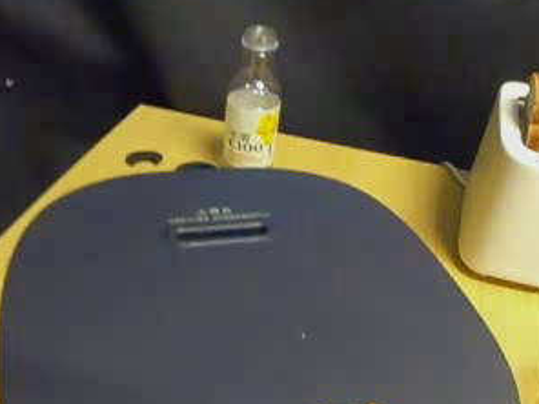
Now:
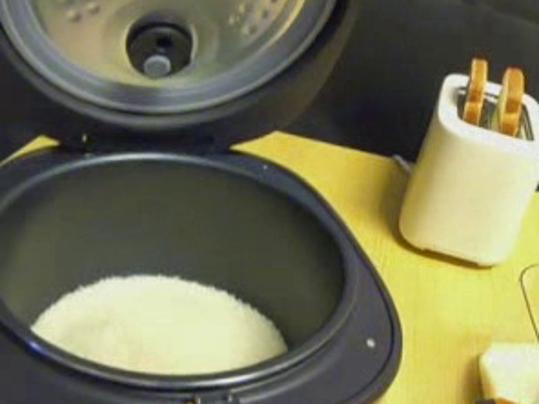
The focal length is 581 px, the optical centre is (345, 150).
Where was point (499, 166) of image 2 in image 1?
out of view
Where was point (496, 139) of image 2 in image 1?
out of view
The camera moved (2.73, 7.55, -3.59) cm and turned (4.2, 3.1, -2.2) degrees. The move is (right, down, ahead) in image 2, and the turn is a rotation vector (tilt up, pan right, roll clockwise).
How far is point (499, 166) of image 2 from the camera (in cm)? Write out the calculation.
Match in image 1: out of view, so can't triangulate
Depth by eye ≈ 54.5 cm
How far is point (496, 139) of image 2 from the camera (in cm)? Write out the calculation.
Match in image 1: out of view, so can't triangulate
Depth by eye ≈ 54.6 cm
